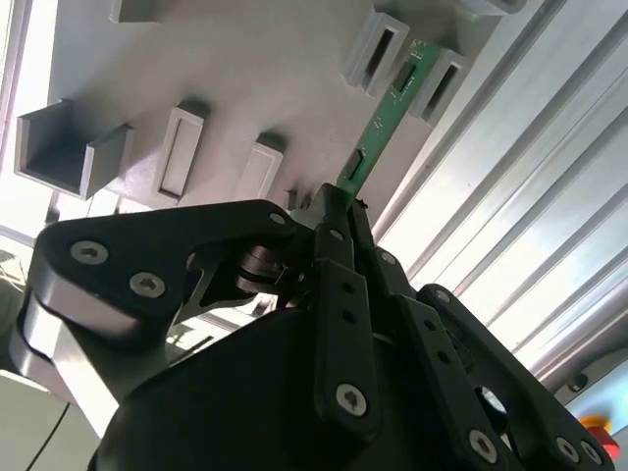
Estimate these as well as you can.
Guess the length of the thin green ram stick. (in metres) 0.065 m
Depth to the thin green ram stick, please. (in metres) 0.151 m
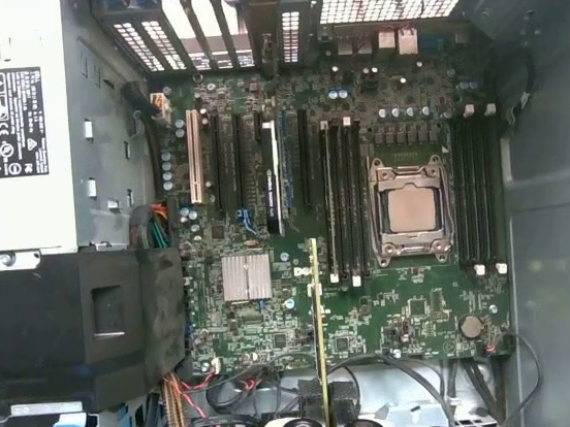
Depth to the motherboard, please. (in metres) 0.388 m
